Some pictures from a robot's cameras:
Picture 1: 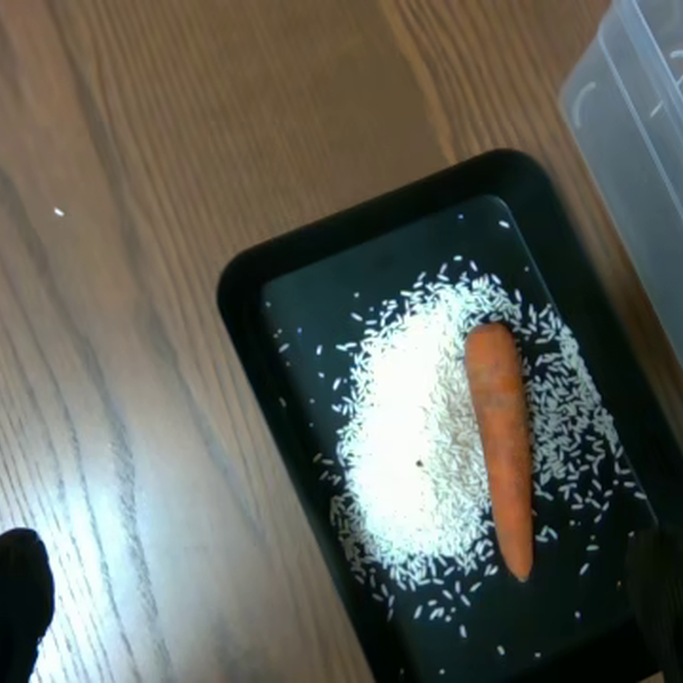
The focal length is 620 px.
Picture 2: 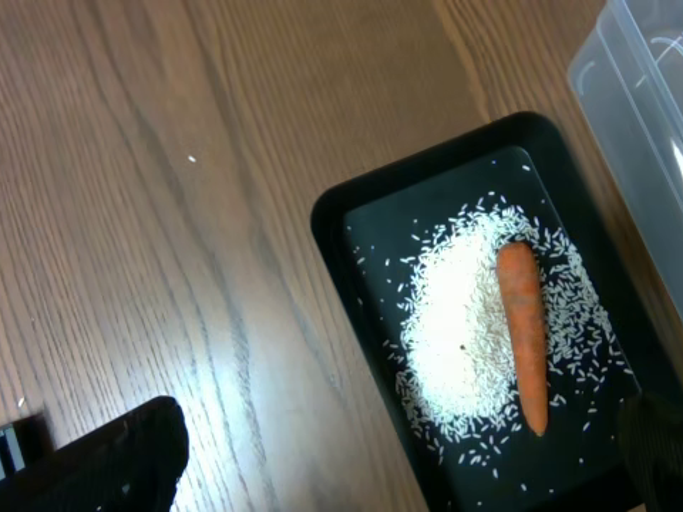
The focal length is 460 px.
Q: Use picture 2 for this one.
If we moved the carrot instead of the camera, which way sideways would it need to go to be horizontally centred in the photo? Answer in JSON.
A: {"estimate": "left"}
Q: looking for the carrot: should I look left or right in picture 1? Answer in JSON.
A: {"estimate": "right"}
